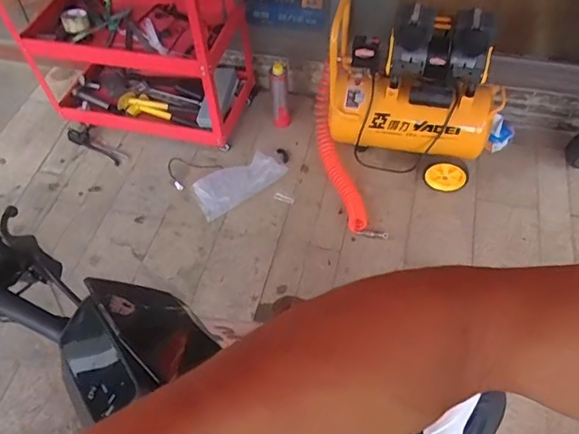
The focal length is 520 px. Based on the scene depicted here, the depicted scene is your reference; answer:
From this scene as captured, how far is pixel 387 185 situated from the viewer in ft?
5.45

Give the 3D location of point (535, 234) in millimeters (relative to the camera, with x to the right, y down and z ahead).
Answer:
(733, 52, 1559)

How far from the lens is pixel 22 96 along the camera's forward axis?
1.90 metres

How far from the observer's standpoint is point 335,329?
250 mm

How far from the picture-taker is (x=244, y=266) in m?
1.55

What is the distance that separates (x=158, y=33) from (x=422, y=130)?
84.2 centimetres

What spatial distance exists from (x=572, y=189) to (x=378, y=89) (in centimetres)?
72.1

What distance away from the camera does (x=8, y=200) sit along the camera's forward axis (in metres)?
1.69

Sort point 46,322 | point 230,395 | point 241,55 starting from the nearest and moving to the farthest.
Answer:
point 230,395, point 46,322, point 241,55

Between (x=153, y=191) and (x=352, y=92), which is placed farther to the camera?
(x=153, y=191)

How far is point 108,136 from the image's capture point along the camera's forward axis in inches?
70.66

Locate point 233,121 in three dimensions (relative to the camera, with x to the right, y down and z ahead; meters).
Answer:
(-0.189, -0.321, 1.763)

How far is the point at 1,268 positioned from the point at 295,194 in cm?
116.2

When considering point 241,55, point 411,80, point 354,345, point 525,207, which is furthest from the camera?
point 241,55

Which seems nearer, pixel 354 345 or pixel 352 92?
pixel 354 345

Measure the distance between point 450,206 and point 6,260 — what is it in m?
1.34

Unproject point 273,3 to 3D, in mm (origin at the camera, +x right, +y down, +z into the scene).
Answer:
(-53, -713, 1747)

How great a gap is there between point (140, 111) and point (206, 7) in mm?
432

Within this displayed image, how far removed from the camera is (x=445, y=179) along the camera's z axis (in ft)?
5.29

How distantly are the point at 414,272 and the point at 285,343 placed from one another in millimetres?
96

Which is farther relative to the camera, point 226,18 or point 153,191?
point 153,191

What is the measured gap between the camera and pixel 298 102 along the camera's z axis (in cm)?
187.1

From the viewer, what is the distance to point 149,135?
5.664ft
